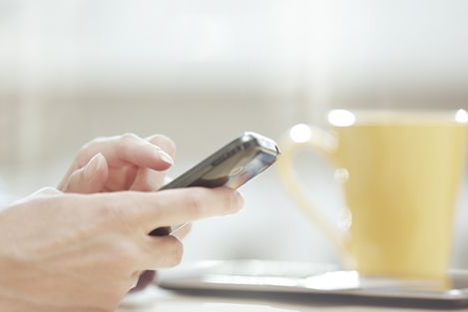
Question: Next: the yellow mug at x=389, y=185 or the smartphone at x=228, y=166, which is closer to the camera?
a: the smartphone b: the yellow mug
Answer: a: the smartphone

